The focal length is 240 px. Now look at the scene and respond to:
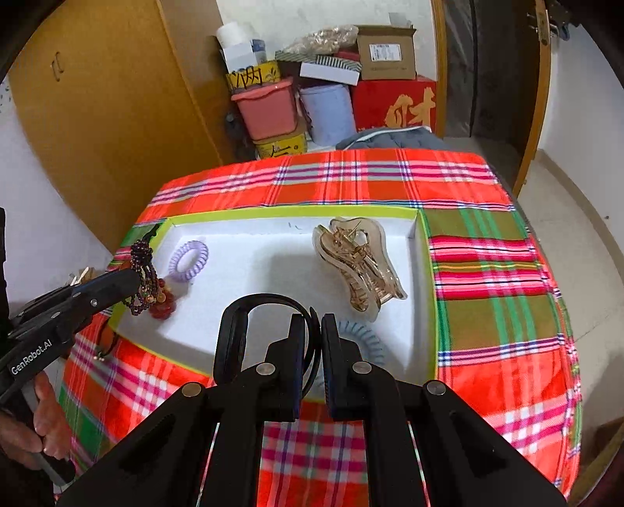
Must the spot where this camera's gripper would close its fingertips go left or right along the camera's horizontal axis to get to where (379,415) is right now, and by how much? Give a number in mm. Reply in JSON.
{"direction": "right", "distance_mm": 19}

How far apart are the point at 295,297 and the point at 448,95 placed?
1660 mm

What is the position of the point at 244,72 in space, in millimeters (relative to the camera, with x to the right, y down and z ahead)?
(-230, -660, 620)

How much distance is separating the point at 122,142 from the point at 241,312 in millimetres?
777

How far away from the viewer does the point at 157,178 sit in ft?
2.109

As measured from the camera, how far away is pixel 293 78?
0.698m

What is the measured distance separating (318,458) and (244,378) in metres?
0.100

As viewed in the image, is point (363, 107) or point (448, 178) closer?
point (448, 178)

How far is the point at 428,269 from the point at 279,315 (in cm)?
11.8

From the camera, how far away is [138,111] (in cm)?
44.7

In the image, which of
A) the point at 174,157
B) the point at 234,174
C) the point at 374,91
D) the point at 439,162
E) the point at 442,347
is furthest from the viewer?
the point at 374,91

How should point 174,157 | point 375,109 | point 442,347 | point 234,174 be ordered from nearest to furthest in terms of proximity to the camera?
point 442,347
point 234,174
point 174,157
point 375,109

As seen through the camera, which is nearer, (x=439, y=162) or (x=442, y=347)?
(x=442, y=347)

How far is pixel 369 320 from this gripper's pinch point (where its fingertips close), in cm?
4.7

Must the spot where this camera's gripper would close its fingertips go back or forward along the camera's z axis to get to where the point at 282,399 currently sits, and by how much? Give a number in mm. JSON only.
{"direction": "back", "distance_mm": 61}

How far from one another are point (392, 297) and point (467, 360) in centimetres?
7.6

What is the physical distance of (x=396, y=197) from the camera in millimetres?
247

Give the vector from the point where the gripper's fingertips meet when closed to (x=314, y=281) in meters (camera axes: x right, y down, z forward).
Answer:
(0.002, -0.020, 0.071)

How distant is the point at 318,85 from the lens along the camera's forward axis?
2.362 ft

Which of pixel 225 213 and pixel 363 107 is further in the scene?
pixel 363 107

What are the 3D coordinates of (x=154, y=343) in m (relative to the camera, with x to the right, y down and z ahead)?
(-0.152, 0.079, 0.188)

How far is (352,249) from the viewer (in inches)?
6.28

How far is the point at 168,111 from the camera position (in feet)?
1.579

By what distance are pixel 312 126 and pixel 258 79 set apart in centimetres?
30.0

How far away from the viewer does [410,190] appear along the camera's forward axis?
0.820 feet

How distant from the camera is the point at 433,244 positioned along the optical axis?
0.201 metres

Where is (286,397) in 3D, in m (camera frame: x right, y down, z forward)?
(-0.008, 0.044, 0.069)
